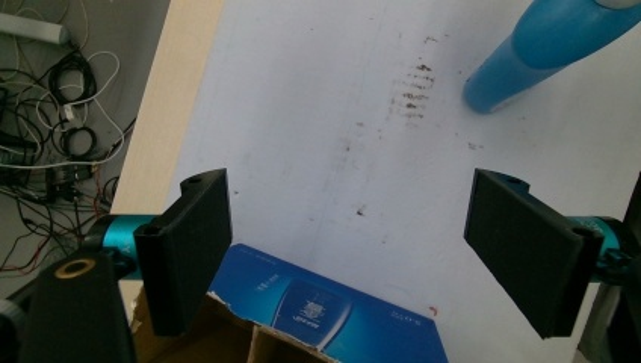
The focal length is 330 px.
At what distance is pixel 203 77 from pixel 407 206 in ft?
0.993

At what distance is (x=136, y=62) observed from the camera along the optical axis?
1214 mm

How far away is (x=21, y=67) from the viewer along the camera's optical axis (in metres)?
1.285

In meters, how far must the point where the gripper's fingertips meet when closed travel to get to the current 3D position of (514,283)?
0.054

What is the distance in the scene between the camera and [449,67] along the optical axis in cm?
36.8

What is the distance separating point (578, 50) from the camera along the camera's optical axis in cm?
20.7

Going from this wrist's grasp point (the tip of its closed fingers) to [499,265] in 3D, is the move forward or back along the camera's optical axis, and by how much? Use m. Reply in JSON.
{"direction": "back", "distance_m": 0.019}

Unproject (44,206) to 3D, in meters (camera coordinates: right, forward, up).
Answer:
(-1.074, 1.265, -0.098)

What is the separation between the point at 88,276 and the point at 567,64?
282 millimetres

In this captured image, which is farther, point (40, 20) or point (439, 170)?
point (40, 20)

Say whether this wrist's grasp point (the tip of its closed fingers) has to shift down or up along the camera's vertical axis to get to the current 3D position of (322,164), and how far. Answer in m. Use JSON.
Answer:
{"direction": "up", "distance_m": 0.028}

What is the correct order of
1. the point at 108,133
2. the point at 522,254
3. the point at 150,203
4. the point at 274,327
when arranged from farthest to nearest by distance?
the point at 108,133, the point at 150,203, the point at 274,327, the point at 522,254

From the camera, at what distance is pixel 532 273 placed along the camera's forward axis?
8.0 cm

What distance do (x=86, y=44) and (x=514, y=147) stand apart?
1500mm

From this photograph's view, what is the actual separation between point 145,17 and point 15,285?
117.6 cm

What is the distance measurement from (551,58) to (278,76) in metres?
0.282

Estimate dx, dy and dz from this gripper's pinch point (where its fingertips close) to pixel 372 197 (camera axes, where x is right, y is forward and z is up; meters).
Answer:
(0.051, 0.269, -0.011)

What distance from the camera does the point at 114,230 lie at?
0.252ft

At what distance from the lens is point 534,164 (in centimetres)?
35.2

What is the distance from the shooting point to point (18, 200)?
126.9cm

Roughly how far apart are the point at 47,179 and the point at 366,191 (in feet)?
4.587

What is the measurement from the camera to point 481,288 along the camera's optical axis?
1.183ft

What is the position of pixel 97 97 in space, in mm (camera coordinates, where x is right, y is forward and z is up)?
(-848, 1236, 318)

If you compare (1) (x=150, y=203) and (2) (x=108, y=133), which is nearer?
(1) (x=150, y=203)

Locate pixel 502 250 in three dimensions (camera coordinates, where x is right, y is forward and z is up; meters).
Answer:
(0.052, 0.093, -0.020)

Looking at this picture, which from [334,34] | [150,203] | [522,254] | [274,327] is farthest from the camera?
[150,203]

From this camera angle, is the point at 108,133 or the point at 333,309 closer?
the point at 333,309
